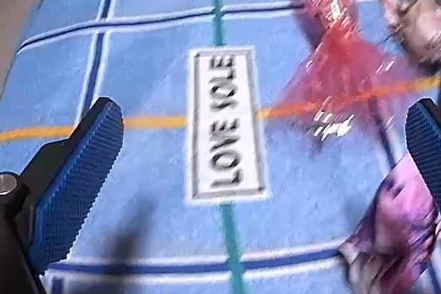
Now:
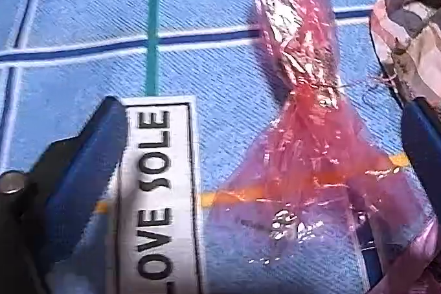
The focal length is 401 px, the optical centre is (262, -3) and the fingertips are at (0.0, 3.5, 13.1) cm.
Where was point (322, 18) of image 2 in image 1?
out of view
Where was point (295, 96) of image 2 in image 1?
[329, 33]
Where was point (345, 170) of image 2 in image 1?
[367, 86]
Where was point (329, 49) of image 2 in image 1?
[352, 7]
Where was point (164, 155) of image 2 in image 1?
[231, 85]
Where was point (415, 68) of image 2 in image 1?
[414, 23]
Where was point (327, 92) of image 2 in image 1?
[351, 34]
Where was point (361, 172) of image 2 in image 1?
[379, 91]
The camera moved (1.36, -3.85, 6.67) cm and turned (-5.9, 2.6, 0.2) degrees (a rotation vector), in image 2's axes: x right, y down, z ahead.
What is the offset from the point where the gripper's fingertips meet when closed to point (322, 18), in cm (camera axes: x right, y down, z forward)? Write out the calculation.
Match in image 1: out of view, so can't triangulate
Depth ~ 16.0 cm
Right of the camera = (x - centre x) * depth / focal length = (322 - 262) * 16.0 / 401 = 2.4 cm
Down from the camera = (y - centre y) * depth / focal length = (18 - (-3)) * 16.0 / 401 = 0.8 cm
Offset = (right, down, depth) - fingertips = (2.4, 0.8, 16.0) - (0.0, 3.5, 13.1) = (2.4, -2.7, 2.9) cm
Is that point where the fingertips would close? no
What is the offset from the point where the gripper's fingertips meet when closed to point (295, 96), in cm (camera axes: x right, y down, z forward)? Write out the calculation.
Match in image 1: (329, 33)
Lens distortion: small
Without the rotation = (329, 33) rotated by (5.9, -2.6, -0.2) degrees = (310, -9)
Shift in y = -9 - 96 = -105 px
Pixels from centre = -9 - (-3) = -6 px
Depth = (focal length * move down - pixels from centre * move ahead) / shift = (401 * (-3.85) - (-6) * 6.67) / (-105) = (-1543.85 - (-40.02)) / (-105) = -1503.83 / (-105) = 14.3 cm
Right of the camera = (x - centre x) * depth / focal length = (295 - 262) * 14.3 / 401 = 1.2 cm
Down from the camera = (y - centre y) * depth / focal length = (96 - (-3)) * 14.3 / 401 = 3.5 cm
Offset = (right, down, depth) - fingertips = (1.2, 3.5, 14.3) - (0.0, 3.5, 13.1) = (1.2, 0.0, 1.2) cm
Is that point where the fingertips would close? maybe
